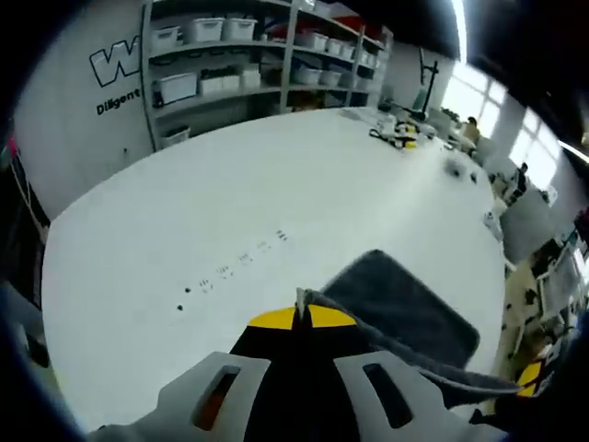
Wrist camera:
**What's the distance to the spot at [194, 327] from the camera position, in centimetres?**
23.2 cm

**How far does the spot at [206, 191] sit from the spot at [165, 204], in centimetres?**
11.3 cm

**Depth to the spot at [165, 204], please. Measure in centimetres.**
39.3 cm

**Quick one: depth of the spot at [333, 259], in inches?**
13.8 in

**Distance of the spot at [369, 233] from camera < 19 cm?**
nope

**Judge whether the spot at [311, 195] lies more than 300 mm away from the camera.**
yep

